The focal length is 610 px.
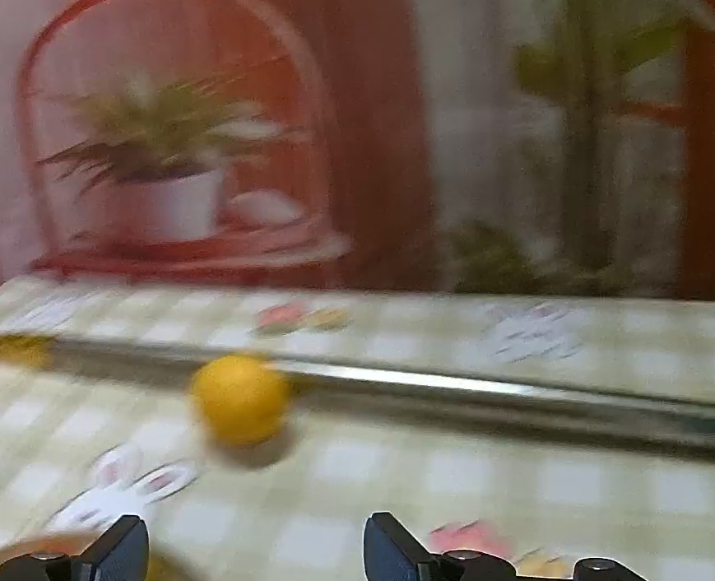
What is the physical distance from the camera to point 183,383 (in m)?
0.423

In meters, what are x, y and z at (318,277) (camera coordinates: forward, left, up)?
(0.748, 0.046, 0.015)

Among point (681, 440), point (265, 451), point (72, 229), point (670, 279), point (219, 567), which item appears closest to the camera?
point (219, 567)

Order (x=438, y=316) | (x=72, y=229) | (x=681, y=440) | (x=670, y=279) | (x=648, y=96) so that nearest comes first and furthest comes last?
(x=681, y=440), (x=438, y=316), (x=648, y=96), (x=670, y=279), (x=72, y=229)

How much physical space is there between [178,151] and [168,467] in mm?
447

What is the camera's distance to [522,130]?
619mm

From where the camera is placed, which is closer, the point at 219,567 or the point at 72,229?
the point at 219,567

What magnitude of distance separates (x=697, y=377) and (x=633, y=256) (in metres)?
0.292

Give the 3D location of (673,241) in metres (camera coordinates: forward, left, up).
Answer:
(0.625, -0.353, 0.065)

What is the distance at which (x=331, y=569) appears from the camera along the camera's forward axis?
0.914ft

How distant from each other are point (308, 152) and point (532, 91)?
25.4 cm

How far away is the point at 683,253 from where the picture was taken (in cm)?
62.6

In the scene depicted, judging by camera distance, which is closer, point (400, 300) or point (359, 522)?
point (359, 522)

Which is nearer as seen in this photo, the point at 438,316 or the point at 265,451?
the point at 265,451

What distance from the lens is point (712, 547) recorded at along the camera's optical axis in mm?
257

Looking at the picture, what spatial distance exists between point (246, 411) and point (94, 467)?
114 millimetres

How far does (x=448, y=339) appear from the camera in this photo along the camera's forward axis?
17.78 inches

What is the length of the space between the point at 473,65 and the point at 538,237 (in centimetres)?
19.9

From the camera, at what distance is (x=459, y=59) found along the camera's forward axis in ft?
1.962

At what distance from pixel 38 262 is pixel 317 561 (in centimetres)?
70.2

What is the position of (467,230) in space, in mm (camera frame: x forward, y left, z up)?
(686, -124, 69)

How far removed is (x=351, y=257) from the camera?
730mm

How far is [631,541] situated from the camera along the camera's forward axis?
10.64 inches
